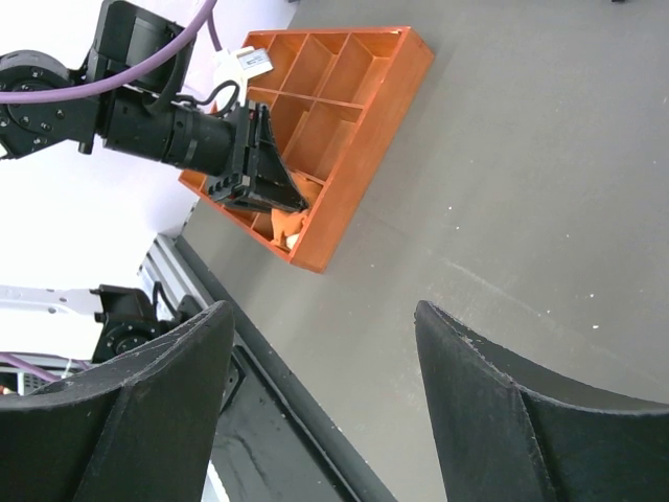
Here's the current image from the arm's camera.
The distance between the lens and point (200, 431) is 11 centimetres.
The distance between the lens and point (243, 101) is 40 centimetres.
The distance between the lens and point (101, 435) is 6 centimetres.
The distance between the lens and point (66, 208) is 67 centimetres.
